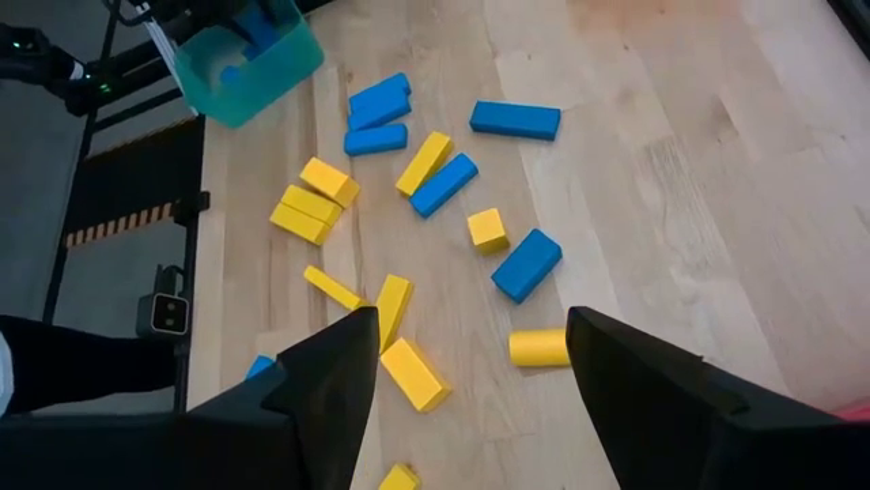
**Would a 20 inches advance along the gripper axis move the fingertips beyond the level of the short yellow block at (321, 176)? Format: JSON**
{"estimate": true}

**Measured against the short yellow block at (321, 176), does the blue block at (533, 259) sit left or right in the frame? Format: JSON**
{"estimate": "right"}

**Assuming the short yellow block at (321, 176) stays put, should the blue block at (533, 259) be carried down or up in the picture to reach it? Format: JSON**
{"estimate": "up"}

